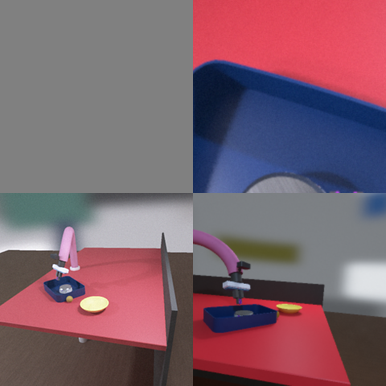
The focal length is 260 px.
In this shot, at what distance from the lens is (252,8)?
0.31 metres

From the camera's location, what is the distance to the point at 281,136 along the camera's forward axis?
24.1 centimetres

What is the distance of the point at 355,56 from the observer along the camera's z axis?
26.5 cm

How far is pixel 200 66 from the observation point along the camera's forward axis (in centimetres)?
22.5

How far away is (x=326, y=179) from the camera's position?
8.64 inches

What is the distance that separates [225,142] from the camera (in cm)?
24.8

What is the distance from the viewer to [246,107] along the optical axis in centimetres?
25.8
